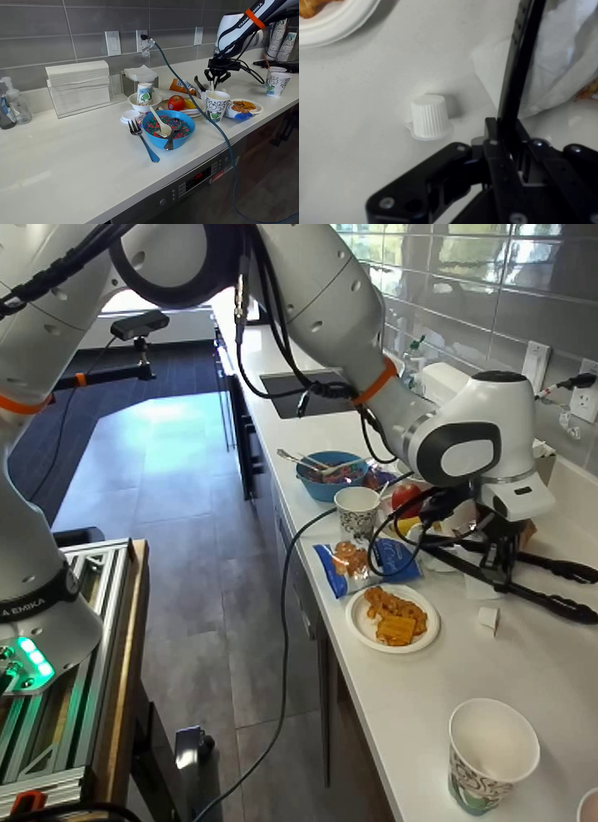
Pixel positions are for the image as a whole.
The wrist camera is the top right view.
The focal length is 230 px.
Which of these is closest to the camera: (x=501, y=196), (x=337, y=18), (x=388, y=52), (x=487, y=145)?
(x=501, y=196)

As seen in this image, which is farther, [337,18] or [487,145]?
[337,18]

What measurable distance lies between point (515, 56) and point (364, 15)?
3.86 inches

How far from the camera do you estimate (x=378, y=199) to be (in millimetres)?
86

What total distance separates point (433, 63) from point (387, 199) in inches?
4.62

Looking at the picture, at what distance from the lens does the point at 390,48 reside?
17.3 centimetres

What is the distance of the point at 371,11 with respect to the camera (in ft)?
0.484

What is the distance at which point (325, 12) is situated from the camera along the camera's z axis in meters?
0.153

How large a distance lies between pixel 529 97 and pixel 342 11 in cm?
14.0

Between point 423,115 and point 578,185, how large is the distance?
11.7 cm

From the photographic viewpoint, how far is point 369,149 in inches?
8.95

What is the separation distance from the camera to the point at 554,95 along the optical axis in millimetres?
170

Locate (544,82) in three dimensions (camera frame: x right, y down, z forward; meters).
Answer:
(0.067, -0.021, 0.157)

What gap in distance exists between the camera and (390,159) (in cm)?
23.4

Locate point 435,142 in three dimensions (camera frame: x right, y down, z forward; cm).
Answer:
(-1.2, 3.0, 22.3)

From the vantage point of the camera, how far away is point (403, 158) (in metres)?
0.235
